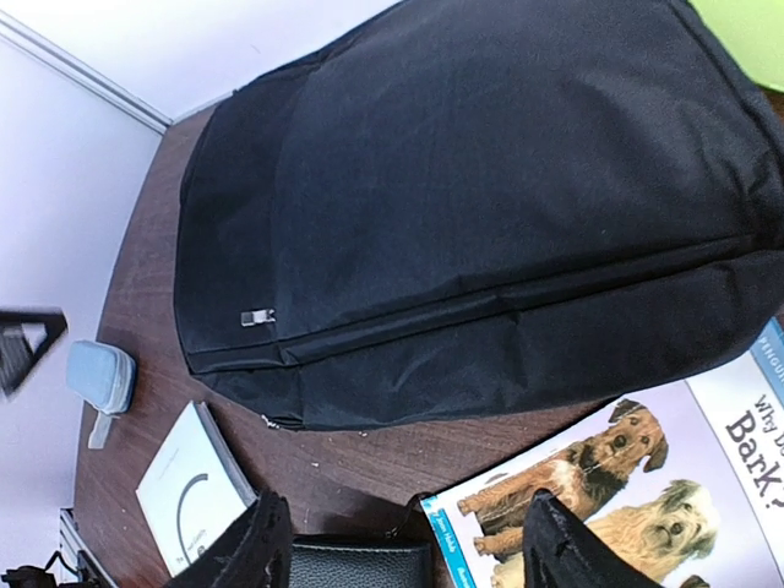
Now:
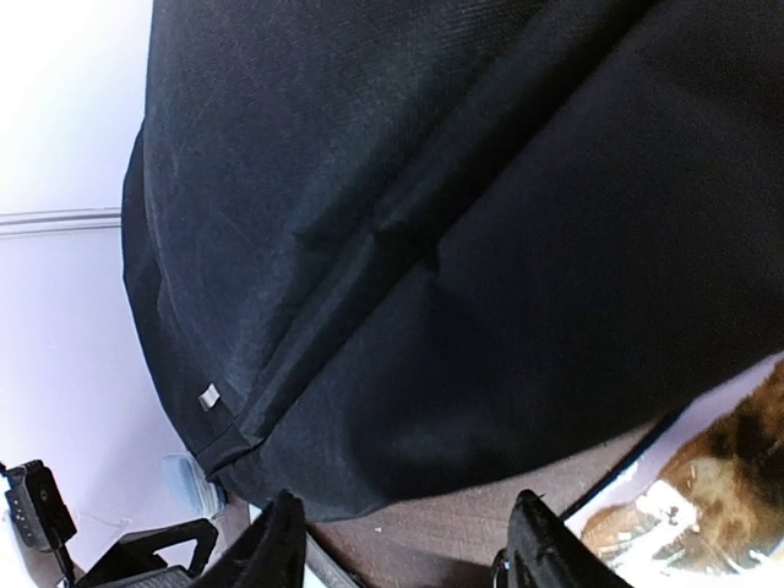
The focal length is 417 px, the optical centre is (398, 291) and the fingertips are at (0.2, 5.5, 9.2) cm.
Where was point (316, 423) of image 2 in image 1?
[387, 364]
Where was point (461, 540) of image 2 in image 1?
[387, 483]
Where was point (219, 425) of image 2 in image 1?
[247, 340]
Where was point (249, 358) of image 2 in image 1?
[355, 312]
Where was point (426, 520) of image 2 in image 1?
[366, 463]
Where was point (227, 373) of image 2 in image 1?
[310, 307]
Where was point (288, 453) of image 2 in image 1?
[338, 377]
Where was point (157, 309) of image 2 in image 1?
[234, 215]
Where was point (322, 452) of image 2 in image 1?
[379, 382]
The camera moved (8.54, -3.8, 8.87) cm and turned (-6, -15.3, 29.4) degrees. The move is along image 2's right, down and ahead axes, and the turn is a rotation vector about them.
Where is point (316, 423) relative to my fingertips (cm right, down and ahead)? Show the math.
In image 1: (387, 364)
Lens distortion: small
With the camera's turn undone = (387, 364) rotated by (6, 15.3, -29.4) degrees = (523, 290)
Disparity in x = 523 - 316 = 207 px
Pixels from centre = 523 - 398 = 125 px
Depth = (focal length * move right - pixels from centre * move ahead) / disparity = (417 * 8.54 - 125 * 8.87) / 207 = (3561.18 - 1108.75) / 207 = 2452.43 / 207 = 11.8 cm
Right of the camera ~ -2.4 cm
Down from the camera ~ 3.9 cm
Offset = (right, down, depth) - fingertips = (-2.4, 3.9, 11.8) - (0.2, 5.5, 9.2) = (-2.6, -1.6, 2.6) cm
If I closed now, would that point be between the fingertips? no
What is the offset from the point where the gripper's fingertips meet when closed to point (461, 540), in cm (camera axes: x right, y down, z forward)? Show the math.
In image 1: (387, 483)
Lens distortion: too large to triangulate
Depth ~ 15.6 cm
Right of the camera ~ 2.7 cm
Down from the camera ~ 10.7 cm
Offset = (right, down, depth) - fingertips = (2.7, 10.7, 15.6) - (0.2, 5.5, 9.2) = (2.5, 5.2, 6.4) cm
If I closed now, would that point be between the fingertips? no
